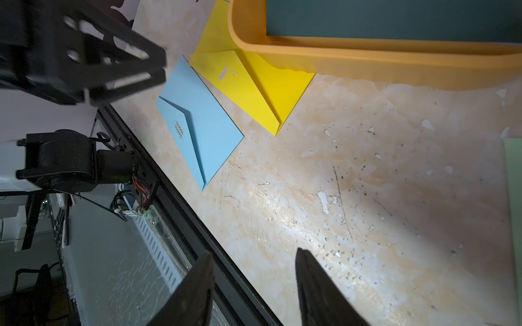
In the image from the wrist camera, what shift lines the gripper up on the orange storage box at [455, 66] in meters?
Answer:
Move the gripper 0.106 m right and 0.085 m up.
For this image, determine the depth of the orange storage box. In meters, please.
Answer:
Maybe 0.097 m.
